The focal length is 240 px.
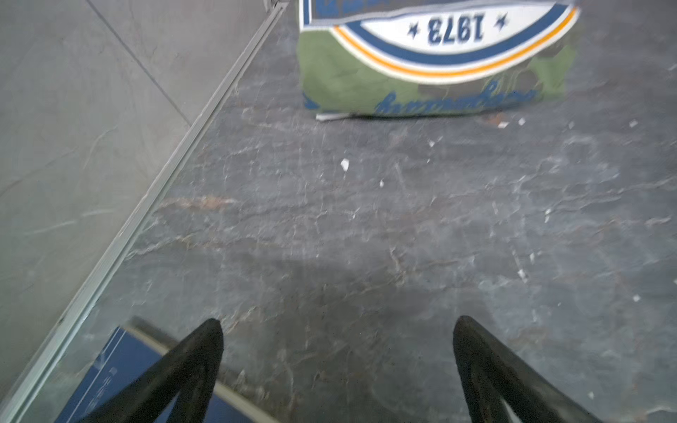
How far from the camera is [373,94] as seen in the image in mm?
190

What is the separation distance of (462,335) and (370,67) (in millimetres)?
171

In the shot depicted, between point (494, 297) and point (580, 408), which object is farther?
point (494, 297)

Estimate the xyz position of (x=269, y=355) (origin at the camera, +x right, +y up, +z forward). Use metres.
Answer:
(-0.040, -0.083, 0.138)

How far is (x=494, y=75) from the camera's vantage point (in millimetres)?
174

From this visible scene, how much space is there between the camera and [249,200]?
0.633 ft

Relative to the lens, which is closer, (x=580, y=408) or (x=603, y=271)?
(x=580, y=408)

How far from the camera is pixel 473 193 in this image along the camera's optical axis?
16.7cm

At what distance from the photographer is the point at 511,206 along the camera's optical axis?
159mm

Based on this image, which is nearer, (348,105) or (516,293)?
(516,293)

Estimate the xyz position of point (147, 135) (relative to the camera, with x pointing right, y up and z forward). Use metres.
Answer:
(-0.206, 0.070, 0.256)

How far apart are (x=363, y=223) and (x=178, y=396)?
4.89 inches

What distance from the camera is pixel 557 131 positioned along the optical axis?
18.1cm

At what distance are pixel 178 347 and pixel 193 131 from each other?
0.740 ft

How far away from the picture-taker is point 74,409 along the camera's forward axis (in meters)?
0.133

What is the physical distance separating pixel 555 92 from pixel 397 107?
0.135m

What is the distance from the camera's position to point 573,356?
0.389 ft

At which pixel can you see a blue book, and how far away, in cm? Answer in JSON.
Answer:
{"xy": [109, 381], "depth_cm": 13.6}
